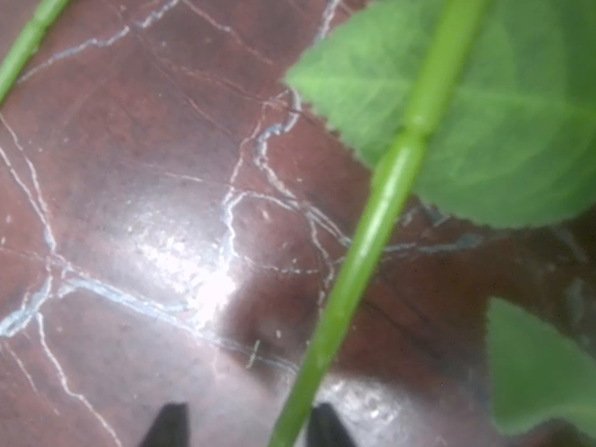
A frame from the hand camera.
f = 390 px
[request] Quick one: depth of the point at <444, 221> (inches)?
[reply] ~4.1 inches
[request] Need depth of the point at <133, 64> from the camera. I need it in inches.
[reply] ~4.0 inches
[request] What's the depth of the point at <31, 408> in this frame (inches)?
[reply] ~5.2 inches
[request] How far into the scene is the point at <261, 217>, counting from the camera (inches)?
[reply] ~4.2 inches
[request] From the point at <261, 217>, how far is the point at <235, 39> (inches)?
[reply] ~1.7 inches
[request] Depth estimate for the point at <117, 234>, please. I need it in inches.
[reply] ~4.5 inches
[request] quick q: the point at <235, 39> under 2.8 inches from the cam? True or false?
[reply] false
